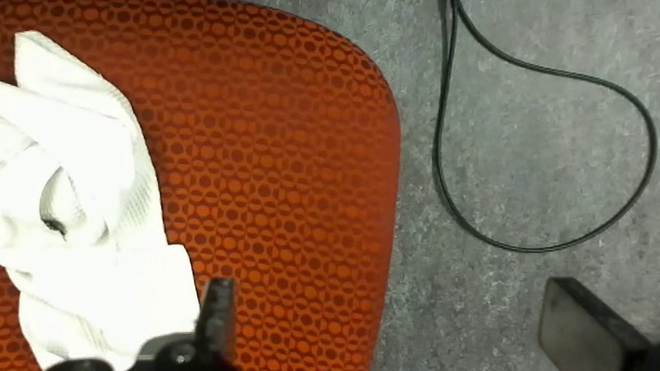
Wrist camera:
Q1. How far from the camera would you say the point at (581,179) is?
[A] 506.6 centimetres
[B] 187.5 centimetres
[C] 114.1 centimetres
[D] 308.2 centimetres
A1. C

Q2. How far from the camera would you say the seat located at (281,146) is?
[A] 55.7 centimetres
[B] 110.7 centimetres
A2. A

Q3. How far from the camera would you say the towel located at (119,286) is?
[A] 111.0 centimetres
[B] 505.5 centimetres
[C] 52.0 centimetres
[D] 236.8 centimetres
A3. C

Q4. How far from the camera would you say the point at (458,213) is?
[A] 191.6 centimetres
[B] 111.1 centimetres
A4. B

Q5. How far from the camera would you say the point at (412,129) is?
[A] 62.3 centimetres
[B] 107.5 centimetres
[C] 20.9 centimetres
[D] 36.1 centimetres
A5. B

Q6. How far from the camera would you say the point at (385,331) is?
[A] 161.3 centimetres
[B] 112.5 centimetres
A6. B

